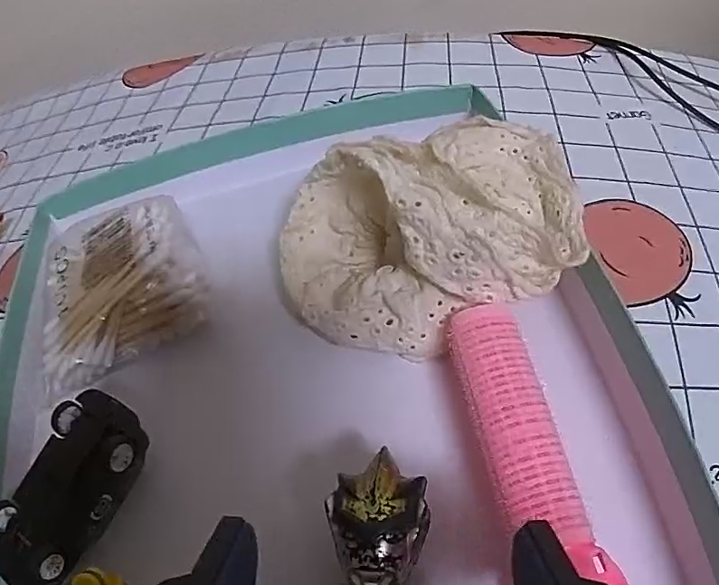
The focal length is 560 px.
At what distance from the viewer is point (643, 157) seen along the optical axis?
0.265 meters

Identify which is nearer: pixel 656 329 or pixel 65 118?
pixel 656 329

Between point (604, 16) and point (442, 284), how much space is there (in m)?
0.349

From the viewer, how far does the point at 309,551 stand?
159 millimetres

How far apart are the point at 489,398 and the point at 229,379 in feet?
0.320

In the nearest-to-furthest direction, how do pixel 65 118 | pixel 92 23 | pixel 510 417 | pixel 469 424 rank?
1. pixel 510 417
2. pixel 469 424
3. pixel 65 118
4. pixel 92 23

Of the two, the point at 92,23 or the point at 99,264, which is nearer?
the point at 99,264

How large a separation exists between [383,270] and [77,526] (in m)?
0.137

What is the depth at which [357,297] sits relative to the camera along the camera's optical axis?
0.200 meters

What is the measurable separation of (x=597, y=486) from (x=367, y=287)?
0.104 metres

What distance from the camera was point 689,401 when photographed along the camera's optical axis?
0.578 feet

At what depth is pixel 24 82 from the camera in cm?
48.3

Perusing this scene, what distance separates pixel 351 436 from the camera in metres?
0.182

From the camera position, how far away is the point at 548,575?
8.3cm

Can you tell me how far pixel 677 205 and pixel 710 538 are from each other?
171 millimetres

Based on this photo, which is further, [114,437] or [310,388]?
[310,388]

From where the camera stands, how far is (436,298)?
18.7 cm

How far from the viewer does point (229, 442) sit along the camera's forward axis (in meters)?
0.187

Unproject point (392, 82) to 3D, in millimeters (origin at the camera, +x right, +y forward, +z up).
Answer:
(20, 333, 132)

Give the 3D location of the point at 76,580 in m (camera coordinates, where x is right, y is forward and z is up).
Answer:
(-0.083, 0.129, -0.079)

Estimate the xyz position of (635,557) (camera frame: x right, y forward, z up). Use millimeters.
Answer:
(86, 142, -79)

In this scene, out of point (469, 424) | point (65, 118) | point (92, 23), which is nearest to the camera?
point (469, 424)

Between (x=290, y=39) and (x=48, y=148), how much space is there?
198mm
